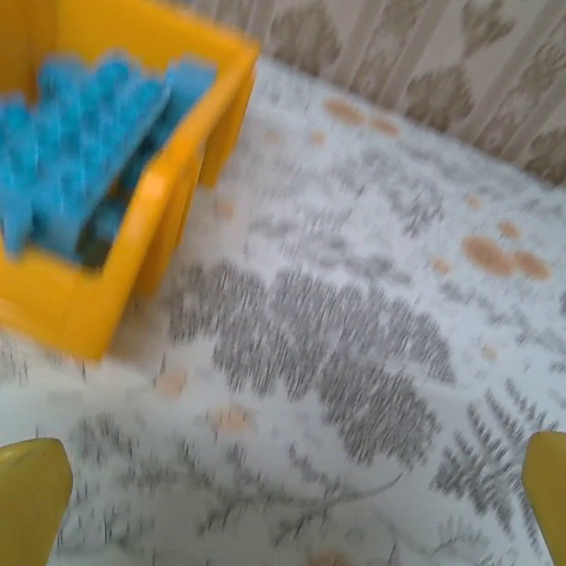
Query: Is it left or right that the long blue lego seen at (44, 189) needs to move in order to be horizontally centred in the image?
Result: right
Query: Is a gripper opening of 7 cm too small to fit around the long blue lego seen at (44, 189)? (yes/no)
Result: no
